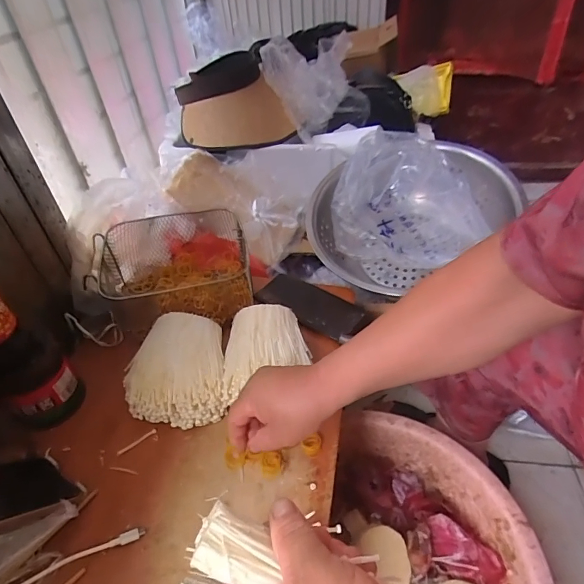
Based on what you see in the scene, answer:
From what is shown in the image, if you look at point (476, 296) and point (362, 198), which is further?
point (362, 198)

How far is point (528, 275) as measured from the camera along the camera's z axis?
30.6 centimetres

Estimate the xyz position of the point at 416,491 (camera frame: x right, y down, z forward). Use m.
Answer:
(0.188, 0.300, 0.607)

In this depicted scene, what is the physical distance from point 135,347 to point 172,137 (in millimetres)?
549

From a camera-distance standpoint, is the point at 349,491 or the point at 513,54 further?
the point at 513,54

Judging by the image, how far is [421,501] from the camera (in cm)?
61.1

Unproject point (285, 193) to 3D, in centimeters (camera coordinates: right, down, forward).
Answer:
(-1.4, -21.6, 88.4)

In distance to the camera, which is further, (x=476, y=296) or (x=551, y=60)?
(x=551, y=60)

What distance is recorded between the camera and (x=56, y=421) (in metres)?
0.51

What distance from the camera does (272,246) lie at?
84.6 centimetres

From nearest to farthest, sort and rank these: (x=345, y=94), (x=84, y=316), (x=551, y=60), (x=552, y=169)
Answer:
(x=84, y=316) < (x=345, y=94) < (x=551, y=60) < (x=552, y=169)

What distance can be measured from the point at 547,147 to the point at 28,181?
1.55 m

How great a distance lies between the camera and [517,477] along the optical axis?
701 mm

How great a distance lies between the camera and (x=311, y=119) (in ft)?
2.94

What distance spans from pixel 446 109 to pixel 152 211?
0.67m

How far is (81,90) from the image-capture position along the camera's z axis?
690mm

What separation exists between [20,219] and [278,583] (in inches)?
20.30

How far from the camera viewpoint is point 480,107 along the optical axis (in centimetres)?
139.5

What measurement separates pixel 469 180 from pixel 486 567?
627 mm

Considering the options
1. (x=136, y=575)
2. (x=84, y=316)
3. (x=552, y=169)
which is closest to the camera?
(x=136, y=575)

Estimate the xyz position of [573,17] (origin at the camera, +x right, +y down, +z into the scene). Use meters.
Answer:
(0.808, -0.789, 1.155)

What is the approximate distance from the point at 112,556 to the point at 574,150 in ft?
5.36

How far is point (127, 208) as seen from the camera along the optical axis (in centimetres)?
70.9
